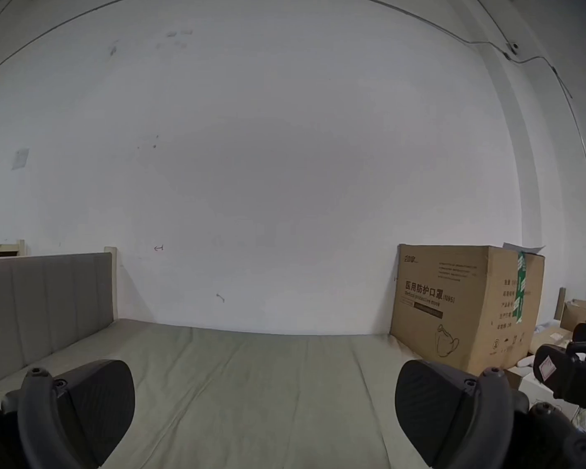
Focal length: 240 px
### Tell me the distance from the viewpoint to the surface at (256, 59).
About 115.9 cm

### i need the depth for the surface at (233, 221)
About 109.8 cm

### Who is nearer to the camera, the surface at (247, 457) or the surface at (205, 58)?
The surface at (247, 457)

